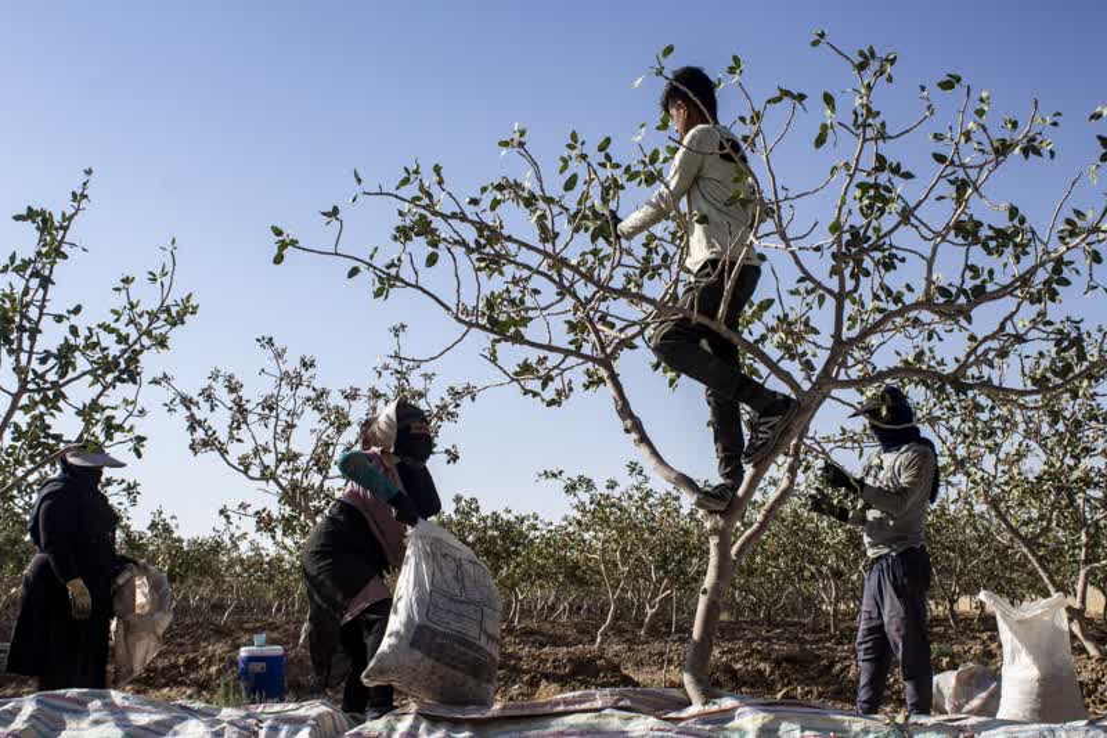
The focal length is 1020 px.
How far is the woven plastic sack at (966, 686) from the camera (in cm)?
520.7
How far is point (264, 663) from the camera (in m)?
5.76
